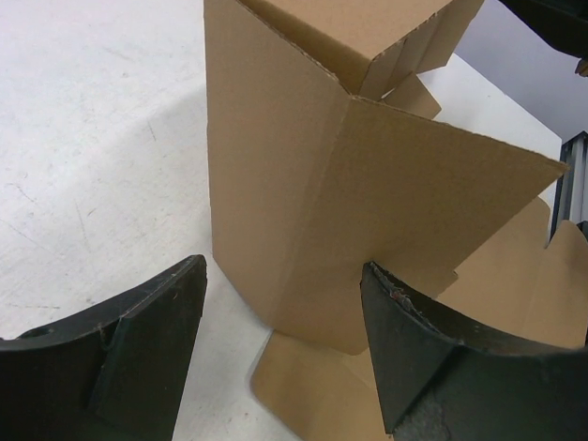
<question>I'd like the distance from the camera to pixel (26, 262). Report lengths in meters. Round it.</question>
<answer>0.21 meters</answer>
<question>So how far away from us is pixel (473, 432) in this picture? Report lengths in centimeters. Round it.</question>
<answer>6 centimeters</answer>
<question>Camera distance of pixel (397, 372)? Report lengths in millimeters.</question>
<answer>97 millimeters</answer>
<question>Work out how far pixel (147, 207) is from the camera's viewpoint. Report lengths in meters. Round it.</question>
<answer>0.26 meters</answer>
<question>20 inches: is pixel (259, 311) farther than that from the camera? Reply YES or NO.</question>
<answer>NO</answer>
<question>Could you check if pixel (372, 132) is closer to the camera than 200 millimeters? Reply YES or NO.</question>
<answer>YES</answer>
